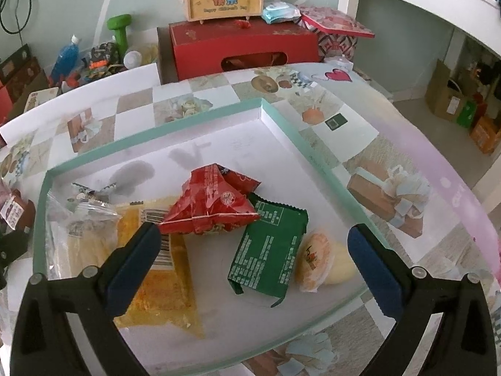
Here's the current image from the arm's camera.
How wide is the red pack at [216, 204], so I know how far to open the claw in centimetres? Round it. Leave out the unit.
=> 6
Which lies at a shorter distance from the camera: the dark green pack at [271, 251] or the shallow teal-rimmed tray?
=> dark green pack
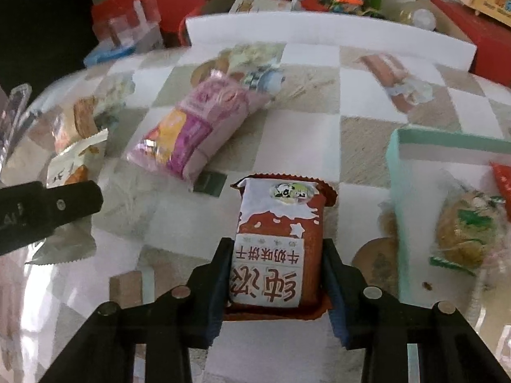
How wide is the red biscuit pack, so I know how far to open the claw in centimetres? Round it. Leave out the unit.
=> 4
